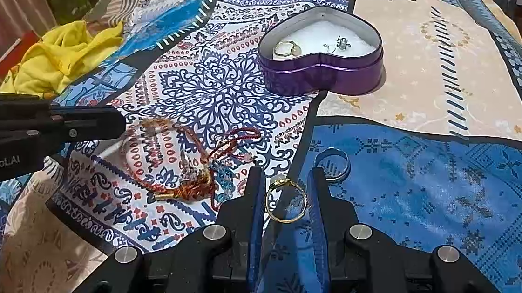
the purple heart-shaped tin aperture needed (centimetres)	10.1
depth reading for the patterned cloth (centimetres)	12.7
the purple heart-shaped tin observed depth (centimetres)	21.8
